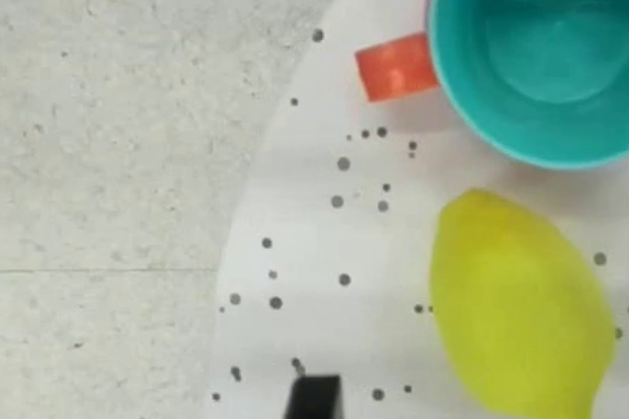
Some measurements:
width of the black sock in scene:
can't see any black sock
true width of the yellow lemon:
4.5 centimetres
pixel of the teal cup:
(567, 25)
